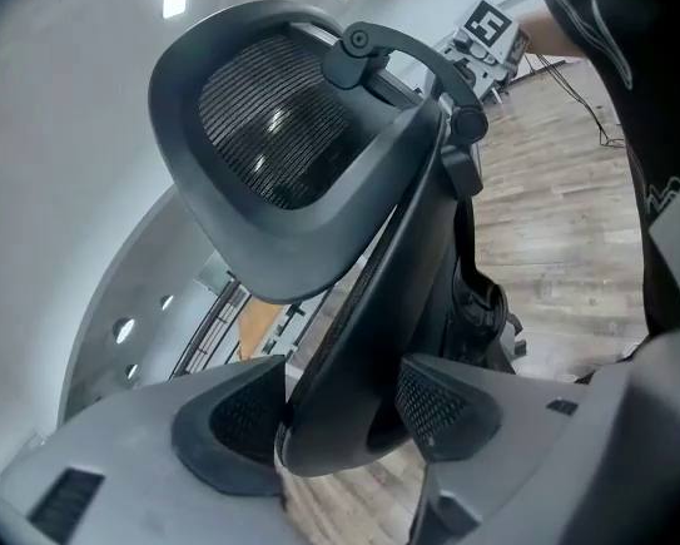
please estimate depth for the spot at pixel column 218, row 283 6866 millimeters, roughly.
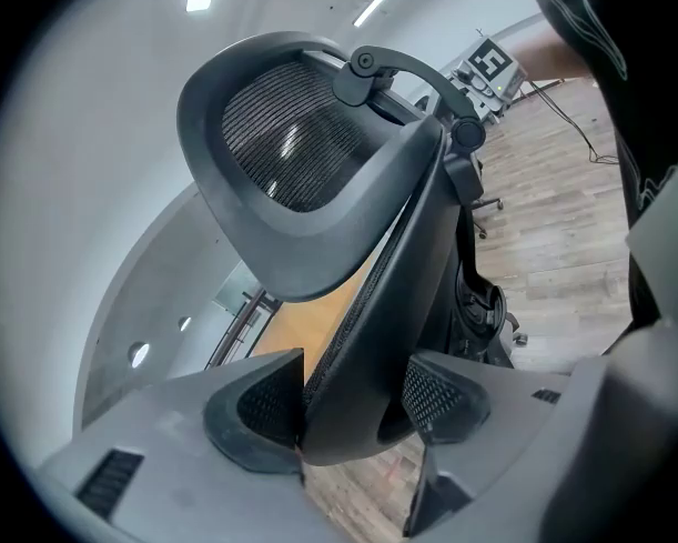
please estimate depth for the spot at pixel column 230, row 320 5951 millimeters, roughly.
